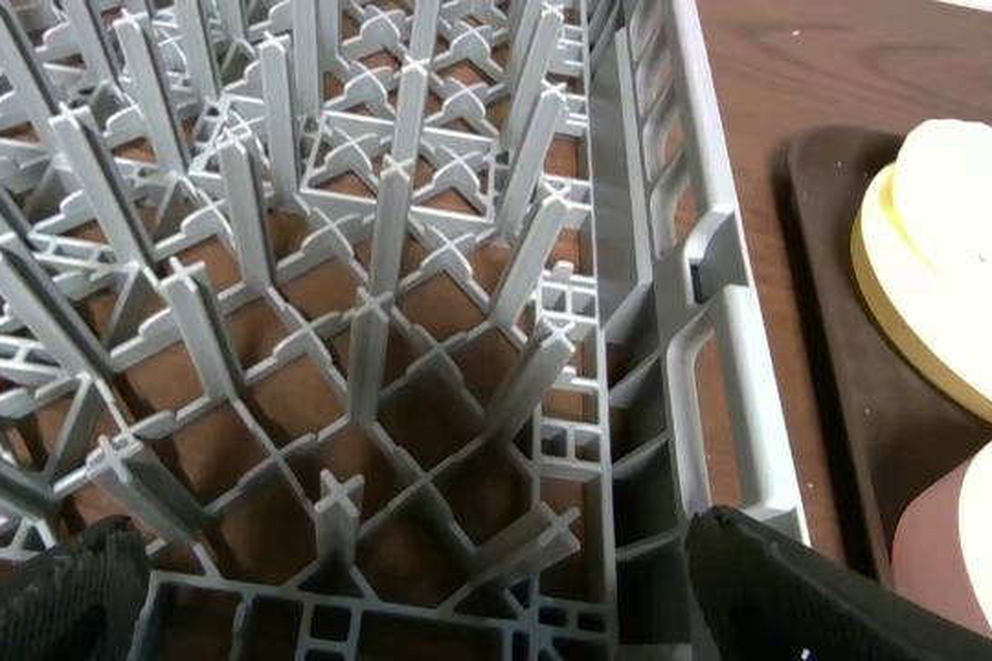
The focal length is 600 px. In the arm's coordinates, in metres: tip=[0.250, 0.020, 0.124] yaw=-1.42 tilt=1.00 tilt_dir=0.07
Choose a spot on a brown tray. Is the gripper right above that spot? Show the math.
Brown tray: at (899, 432)
Spot straight below the gripper: (361, 613)
Gap right in the image ≈ 0.240 m
Gap up in the image ≈ 0.080 m
Image right, in the arm's axes = (cos(yaw), sin(yaw)) = (cos(-1.42), sin(-1.42)) = (0.150, -0.989)
Image up, in the arm's axes = (-sin(yaw), cos(yaw)) = (0.989, 0.150)
Move = gap right × image right + gap up × image up = 0.240 × (0.150, -0.989) + 0.080 × (0.989, 0.150) = (0.115, -0.225) m
New position = tip + move = (0.250, 0.020) + (0.115, -0.225) = (0.365, -0.205) m
Distance to move = √(0.115² + (-0.225)²) = 0.253 m
Lined up (within 0.02 m)? 0.253 ≥ 0.02, so no
